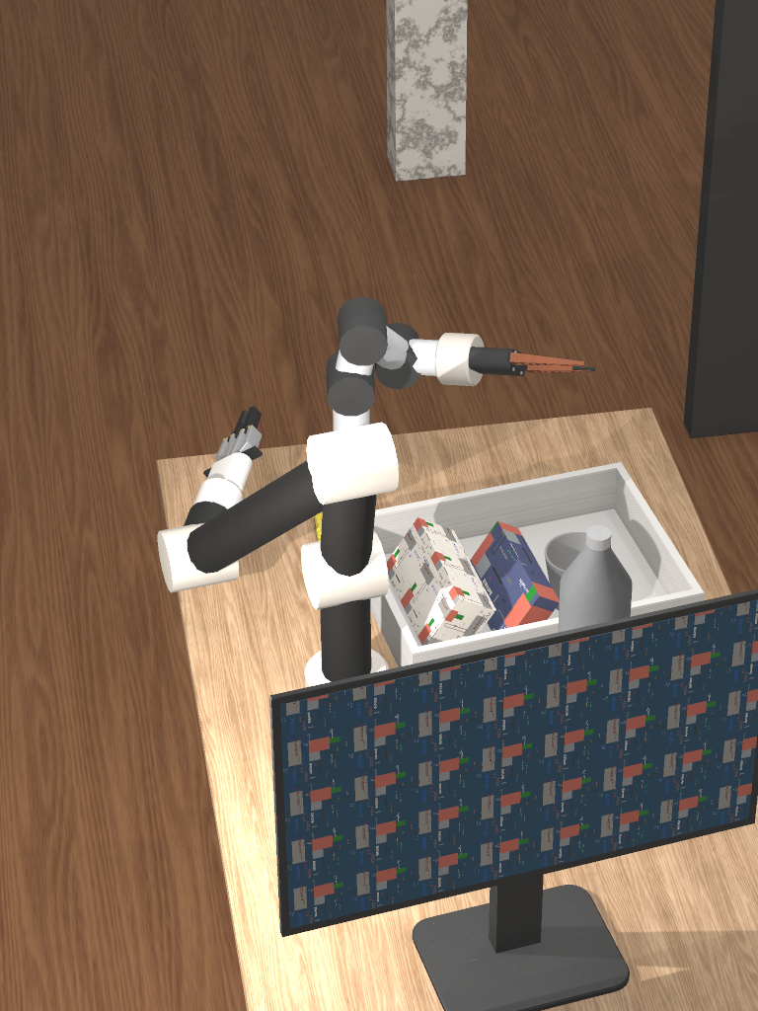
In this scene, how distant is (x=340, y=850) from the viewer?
283.7 cm

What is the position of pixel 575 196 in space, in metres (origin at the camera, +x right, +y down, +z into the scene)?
(0.444, -0.695, 5.930)

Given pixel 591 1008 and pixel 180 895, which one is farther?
pixel 180 895

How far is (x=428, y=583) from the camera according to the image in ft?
11.310

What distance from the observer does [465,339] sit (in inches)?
145.43

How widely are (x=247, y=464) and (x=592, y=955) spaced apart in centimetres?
89.8

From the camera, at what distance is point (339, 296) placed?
561.4cm

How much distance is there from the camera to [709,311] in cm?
501.2

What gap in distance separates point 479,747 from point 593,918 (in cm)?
37.4

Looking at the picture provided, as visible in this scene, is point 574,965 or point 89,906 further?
point 89,906

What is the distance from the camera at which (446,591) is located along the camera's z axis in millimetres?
3409

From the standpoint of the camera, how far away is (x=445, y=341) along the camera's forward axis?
3701 mm

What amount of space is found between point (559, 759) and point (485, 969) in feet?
1.005

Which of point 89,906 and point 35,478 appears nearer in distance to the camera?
point 89,906

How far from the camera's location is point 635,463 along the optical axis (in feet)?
12.440

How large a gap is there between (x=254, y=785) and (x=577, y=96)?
3365mm

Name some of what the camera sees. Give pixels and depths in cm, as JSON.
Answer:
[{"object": "box", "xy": [437, 584], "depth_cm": 343.0}]

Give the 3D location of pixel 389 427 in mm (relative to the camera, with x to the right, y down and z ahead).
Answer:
(21, -154, 5235)
